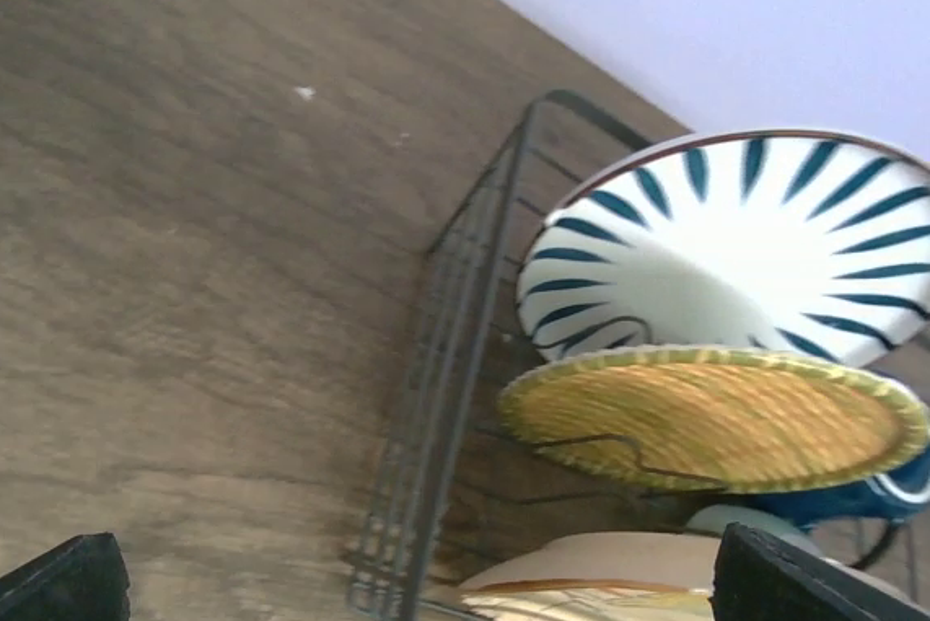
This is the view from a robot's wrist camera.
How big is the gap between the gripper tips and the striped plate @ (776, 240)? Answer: Looks like 10.9in.
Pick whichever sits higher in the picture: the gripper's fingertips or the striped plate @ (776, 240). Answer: In the picture, the striped plate @ (776, 240) appears higher than the gripper's fingertips.
